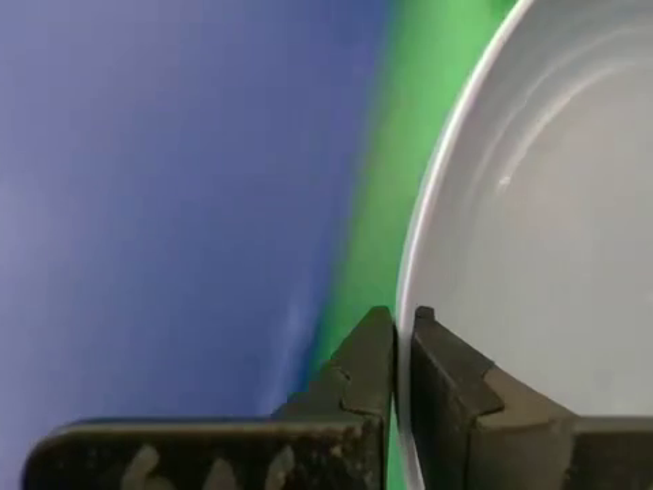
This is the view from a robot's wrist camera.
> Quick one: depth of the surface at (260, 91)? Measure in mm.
311
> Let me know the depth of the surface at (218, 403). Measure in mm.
251
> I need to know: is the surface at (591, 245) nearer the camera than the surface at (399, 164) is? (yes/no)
Yes.
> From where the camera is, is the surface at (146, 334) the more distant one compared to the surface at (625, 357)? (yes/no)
Yes.
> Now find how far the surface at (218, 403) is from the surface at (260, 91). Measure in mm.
206
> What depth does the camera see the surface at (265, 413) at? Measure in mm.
246
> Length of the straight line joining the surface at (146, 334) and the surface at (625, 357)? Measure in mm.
240
